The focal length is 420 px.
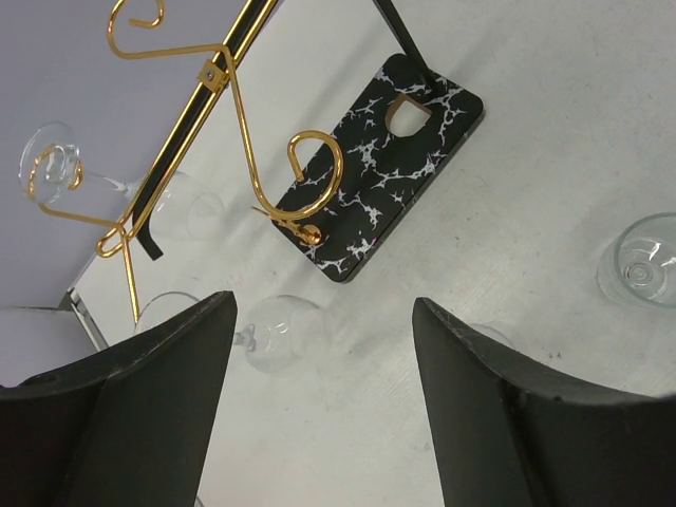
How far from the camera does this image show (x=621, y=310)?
38.4 centimetres

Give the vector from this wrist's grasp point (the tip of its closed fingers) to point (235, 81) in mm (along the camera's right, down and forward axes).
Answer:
(-58, -128, 110)

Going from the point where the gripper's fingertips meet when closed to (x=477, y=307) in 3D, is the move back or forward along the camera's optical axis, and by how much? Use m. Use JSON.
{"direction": "forward", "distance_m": 0.286}

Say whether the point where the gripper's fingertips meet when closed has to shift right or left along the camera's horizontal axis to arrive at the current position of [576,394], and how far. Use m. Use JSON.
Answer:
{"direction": "right", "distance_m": 0.042}

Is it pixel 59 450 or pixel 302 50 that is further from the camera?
pixel 302 50

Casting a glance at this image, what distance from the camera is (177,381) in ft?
0.327

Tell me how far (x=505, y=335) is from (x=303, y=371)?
0.776ft

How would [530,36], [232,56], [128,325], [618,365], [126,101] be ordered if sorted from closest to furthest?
1. [232,56]
2. [618,365]
3. [530,36]
4. [126,101]
5. [128,325]

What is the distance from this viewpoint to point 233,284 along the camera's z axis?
1.863 feet

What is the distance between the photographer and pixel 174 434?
0.098m

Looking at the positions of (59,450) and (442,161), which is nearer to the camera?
(59,450)

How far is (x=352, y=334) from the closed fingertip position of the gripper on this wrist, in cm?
34.8

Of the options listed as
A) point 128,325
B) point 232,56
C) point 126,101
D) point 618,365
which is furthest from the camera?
point 128,325

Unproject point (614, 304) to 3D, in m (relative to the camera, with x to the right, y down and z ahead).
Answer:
(0.262, 0.044, 0.387)

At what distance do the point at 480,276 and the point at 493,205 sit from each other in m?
0.078

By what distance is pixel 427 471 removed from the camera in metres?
0.433

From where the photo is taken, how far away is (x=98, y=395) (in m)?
0.068

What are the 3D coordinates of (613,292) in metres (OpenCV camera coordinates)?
(0.238, 0.029, 0.352)

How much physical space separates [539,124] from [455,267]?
0.176 meters

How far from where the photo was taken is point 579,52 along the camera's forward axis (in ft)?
1.415

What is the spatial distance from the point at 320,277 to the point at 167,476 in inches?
16.65

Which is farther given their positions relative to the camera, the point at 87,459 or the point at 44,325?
the point at 44,325

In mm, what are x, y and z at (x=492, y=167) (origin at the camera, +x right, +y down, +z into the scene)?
(171, -99, 451)

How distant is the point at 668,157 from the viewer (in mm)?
386

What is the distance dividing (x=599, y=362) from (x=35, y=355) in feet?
2.432

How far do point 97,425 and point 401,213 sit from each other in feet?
1.404

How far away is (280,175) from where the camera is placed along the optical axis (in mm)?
561
